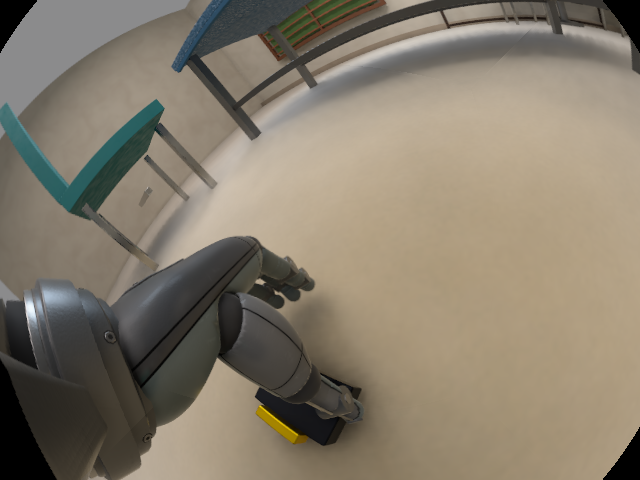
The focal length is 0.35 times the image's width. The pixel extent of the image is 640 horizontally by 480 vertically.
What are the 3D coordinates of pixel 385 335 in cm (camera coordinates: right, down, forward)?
(6.0, 8.8, 18.7)

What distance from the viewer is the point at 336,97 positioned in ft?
2.881

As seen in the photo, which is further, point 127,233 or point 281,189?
point 127,233

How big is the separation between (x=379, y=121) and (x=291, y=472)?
0.638m

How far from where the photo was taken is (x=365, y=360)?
0.594ft

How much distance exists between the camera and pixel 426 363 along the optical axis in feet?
0.494

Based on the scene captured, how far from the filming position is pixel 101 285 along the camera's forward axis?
1.736 meters

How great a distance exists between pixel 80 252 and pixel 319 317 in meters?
3.090

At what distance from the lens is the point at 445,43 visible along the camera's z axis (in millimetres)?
834

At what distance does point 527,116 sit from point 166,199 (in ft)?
10.688

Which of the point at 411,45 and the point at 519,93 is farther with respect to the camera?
the point at 411,45

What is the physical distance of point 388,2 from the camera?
143.0 centimetres

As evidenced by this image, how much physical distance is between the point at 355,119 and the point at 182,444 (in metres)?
0.814

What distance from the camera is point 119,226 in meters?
1.943

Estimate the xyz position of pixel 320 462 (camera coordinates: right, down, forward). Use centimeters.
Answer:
(0.0, 20.0, 13.0)

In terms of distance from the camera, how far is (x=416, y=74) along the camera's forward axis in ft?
1.983

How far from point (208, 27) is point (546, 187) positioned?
4.173ft

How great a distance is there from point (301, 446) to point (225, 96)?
1.463 metres

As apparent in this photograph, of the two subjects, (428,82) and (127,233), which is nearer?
(428,82)

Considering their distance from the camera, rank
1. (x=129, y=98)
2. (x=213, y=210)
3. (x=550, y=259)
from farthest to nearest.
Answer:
(x=129, y=98) → (x=213, y=210) → (x=550, y=259)

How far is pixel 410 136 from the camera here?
36.5 cm

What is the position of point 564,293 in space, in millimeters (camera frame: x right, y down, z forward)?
(210, 46, 104)

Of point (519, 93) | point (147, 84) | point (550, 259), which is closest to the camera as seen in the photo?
point (550, 259)
